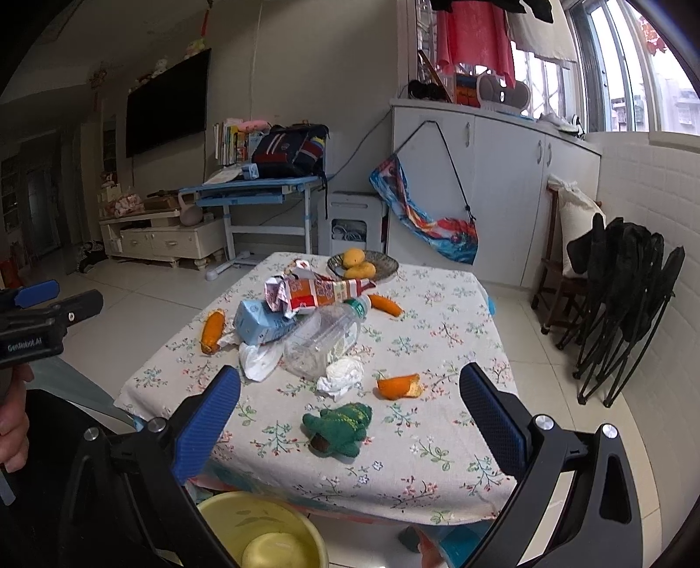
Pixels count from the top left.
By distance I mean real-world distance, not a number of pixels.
Q1. dist the spot at 140,218 to the spot at 366,203?
A1. 1.8 metres

Q2. Of the two, the spot at 401,473 and the spot at 467,380, which is closest to the camera?
A2. the spot at 467,380

Q3. How far back from the lens is the spot at 366,203?
A3. 1.3 metres

